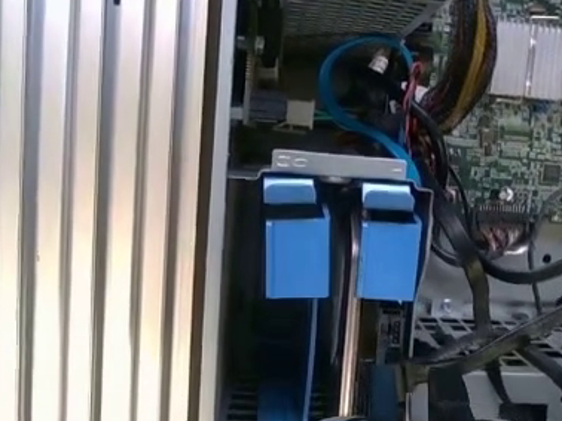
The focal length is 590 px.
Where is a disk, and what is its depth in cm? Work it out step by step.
Pixel: (363, 293)
Edges: (387, 300), (393, 183)
Span in pixels = sqrt((393 - 387)**2 + (300 - 183)**2) = 117 px
Real span ~ 4.0 cm
Depth = focal length * real span / span in pixels = 590 * 4.0 / 117 = 20.2 cm
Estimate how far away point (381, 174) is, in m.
0.194
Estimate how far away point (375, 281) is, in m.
0.196
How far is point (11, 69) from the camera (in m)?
0.316
